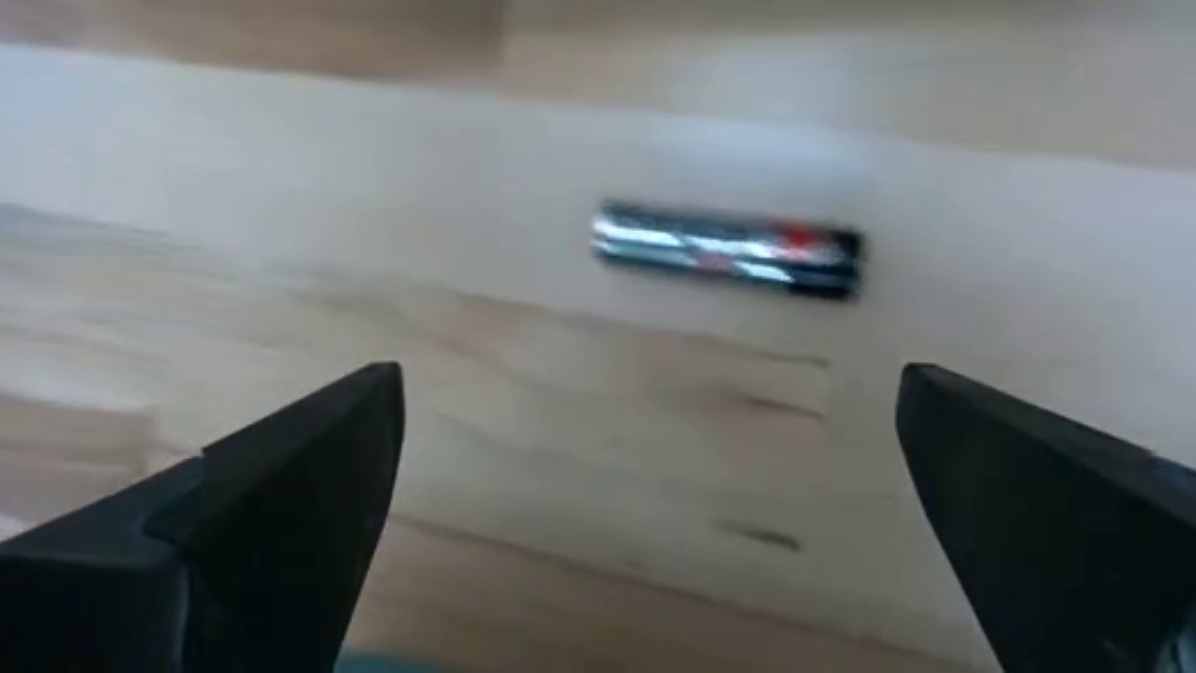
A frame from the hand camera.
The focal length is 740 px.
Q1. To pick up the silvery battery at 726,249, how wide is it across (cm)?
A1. Roughly 1.3 cm.

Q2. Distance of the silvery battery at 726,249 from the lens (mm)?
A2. 147 mm.

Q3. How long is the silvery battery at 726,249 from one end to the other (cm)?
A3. About 5.4 cm, I think.

